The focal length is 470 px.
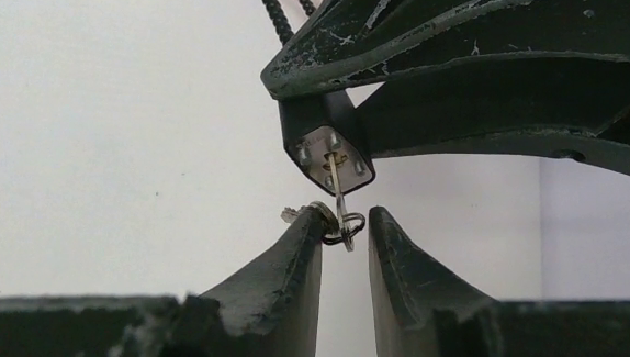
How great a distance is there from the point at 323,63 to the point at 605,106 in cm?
7.7

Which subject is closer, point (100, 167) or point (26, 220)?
point (26, 220)

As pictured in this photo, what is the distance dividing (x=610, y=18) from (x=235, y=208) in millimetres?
310

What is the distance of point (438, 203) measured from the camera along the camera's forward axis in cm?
52.9

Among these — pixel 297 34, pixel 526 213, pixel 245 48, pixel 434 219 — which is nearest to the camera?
pixel 297 34

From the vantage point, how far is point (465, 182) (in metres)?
0.569

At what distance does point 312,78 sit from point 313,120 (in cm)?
1.2

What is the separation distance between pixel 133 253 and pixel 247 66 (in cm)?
16.1

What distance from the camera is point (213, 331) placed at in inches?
1.69

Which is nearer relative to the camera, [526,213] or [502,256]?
[502,256]

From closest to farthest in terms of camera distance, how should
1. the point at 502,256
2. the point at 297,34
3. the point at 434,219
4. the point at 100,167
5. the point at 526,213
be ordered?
the point at 297,34 → the point at 100,167 → the point at 434,219 → the point at 502,256 → the point at 526,213

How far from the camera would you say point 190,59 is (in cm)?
34.1

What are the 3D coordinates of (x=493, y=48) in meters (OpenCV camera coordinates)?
(0.040, -0.029, 0.103)

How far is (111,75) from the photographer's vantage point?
30.8cm

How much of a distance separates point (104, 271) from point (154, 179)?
0.065 m

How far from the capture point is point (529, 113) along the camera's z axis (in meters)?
0.130

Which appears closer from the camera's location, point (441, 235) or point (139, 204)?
point (139, 204)

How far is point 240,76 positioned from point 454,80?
245 mm

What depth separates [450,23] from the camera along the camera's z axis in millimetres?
102

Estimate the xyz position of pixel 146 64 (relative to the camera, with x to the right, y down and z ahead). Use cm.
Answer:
(-11.3, -7.7, 32.2)

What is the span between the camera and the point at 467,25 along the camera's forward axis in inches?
3.96

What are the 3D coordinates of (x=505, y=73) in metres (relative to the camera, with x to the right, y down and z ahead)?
(0.059, -0.032, 0.140)

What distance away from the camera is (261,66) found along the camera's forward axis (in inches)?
14.94
